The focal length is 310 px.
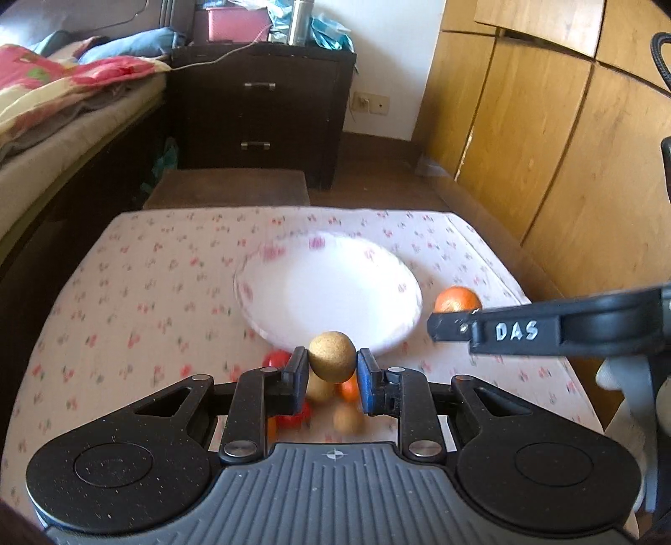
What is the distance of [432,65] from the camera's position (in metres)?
1.110

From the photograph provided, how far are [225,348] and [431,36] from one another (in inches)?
58.46

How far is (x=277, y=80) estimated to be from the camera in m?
0.782

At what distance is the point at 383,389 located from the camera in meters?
0.106

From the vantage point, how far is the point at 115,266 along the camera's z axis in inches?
12.30

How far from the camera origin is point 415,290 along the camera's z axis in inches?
12.36

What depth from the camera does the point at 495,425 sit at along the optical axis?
0.065 m

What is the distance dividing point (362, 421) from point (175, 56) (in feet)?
3.275

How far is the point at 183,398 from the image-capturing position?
0.084 meters

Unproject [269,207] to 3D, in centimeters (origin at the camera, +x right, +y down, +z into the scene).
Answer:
(-9.9, -11.5, 45.7)

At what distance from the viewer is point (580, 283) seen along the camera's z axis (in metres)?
0.602

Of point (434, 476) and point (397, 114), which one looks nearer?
point (434, 476)

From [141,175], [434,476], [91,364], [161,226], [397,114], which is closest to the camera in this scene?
[434,476]

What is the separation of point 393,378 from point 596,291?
2.444 feet

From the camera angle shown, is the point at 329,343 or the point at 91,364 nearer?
the point at 329,343

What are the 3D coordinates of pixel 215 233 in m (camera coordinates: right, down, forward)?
(-0.161, -0.068, 0.399)

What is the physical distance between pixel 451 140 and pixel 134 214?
1.125 m

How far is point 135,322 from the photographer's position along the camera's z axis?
261 millimetres

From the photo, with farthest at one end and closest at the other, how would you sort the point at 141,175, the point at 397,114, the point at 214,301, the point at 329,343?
1. the point at 397,114
2. the point at 141,175
3. the point at 214,301
4. the point at 329,343

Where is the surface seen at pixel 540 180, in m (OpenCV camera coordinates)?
(0.570, -0.288, 0.700)

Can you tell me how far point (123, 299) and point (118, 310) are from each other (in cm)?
1.5

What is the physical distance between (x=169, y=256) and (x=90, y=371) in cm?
17.7

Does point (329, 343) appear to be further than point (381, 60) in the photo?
No
